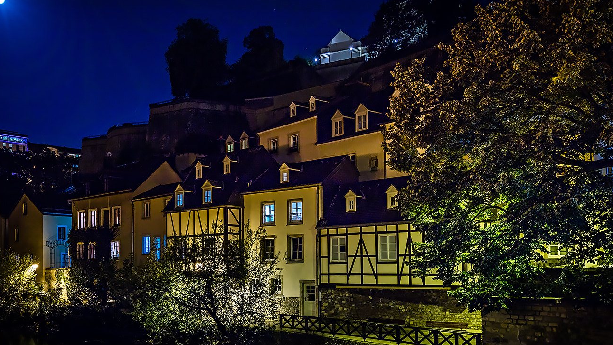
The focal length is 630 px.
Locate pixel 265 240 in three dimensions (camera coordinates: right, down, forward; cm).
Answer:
(-211, 345, 3242)

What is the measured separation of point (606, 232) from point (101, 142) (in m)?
62.9

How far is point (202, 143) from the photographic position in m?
60.7

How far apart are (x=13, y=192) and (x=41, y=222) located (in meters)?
32.9

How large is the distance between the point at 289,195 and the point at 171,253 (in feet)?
22.4

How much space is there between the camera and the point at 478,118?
692 inches

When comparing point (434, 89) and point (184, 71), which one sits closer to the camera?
point (434, 89)

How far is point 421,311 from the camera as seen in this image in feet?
83.0

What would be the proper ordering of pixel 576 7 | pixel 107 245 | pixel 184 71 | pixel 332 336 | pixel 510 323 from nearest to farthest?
1. pixel 576 7
2. pixel 510 323
3. pixel 332 336
4. pixel 107 245
5. pixel 184 71

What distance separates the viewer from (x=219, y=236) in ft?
108

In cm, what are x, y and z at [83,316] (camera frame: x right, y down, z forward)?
(-1231, 794, 3504)

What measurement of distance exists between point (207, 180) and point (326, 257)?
30.7 ft

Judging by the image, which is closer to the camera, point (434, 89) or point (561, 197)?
point (561, 197)

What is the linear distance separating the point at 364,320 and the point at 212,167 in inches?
627

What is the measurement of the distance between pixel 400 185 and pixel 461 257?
9.07m

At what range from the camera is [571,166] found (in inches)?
678

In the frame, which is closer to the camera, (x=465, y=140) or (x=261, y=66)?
(x=465, y=140)

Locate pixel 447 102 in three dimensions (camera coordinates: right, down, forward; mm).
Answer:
(4085, -2017, 18418)

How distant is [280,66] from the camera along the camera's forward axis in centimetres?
7396

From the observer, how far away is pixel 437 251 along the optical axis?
63.7 feet

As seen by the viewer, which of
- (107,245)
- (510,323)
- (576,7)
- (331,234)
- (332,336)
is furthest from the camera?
(107,245)

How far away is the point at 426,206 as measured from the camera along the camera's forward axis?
19.4 metres

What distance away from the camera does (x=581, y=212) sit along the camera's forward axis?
16.9 metres
